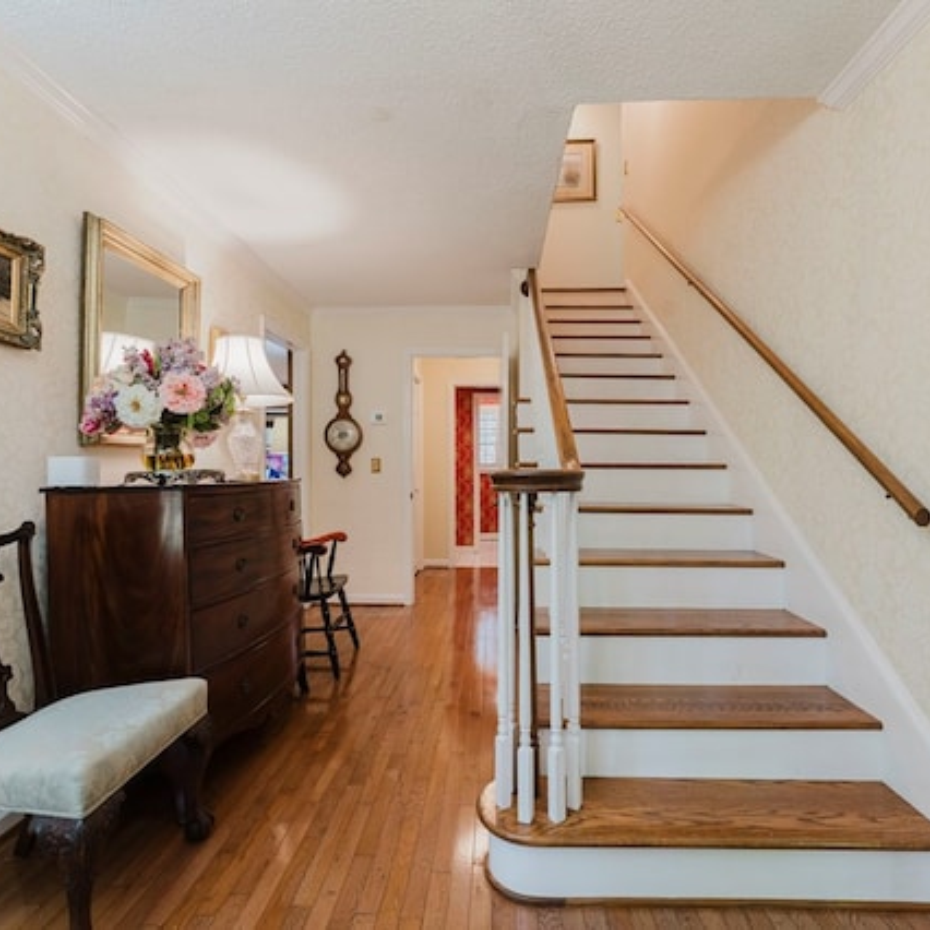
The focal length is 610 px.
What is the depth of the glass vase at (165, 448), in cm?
219.3
